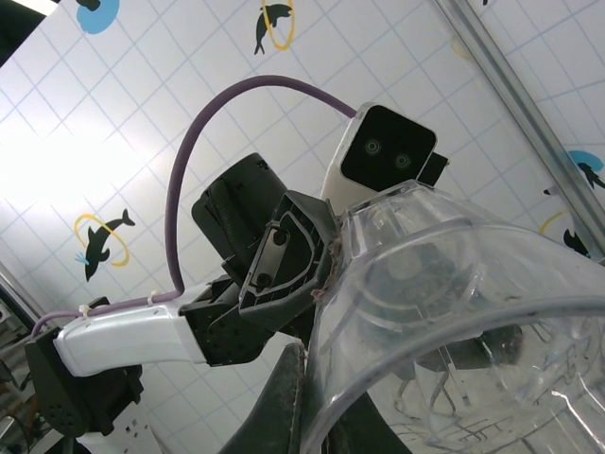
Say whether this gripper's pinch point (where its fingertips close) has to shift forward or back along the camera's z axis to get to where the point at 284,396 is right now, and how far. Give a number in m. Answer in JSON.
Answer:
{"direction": "back", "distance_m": 0.029}

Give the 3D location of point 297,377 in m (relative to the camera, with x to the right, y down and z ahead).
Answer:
(-0.002, 0.030, 0.075)

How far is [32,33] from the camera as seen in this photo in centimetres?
69.6

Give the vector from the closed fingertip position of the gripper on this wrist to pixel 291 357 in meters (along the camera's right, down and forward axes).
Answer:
(-0.005, -0.006, -0.012)

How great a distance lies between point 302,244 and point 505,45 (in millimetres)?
582

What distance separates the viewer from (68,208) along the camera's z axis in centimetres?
76.8

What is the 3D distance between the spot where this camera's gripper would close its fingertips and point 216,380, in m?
0.807

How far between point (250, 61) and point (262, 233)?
511mm

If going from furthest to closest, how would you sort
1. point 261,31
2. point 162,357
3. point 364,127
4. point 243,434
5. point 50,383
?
point 261,31 > point 50,383 > point 162,357 > point 364,127 > point 243,434

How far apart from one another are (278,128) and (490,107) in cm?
37.5

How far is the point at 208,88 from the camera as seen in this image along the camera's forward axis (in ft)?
2.242

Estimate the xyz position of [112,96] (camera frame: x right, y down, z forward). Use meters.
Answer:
(-0.374, -0.251, 0.706)

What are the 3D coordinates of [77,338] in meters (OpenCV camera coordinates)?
(-0.228, 0.111, 0.367)

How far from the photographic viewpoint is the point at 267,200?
0.261m

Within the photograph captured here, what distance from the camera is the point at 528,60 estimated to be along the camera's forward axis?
0.538 meters

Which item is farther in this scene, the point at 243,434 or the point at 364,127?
the point at 364,127

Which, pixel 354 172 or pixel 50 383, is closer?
pixel 354 172

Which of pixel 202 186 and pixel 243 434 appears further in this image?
pixel 202 186

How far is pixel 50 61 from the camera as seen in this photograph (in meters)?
0.705

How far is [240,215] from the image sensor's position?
0.847ft

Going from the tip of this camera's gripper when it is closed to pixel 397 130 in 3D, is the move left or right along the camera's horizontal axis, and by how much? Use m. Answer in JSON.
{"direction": "right", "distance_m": 0.047}

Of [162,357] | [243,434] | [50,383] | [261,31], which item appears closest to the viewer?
[243,434]

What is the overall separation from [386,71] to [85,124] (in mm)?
586

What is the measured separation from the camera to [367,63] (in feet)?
2.116

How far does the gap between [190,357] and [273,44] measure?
55.3 cm

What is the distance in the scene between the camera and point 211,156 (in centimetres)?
71.1

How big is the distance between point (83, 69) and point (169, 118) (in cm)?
19.1
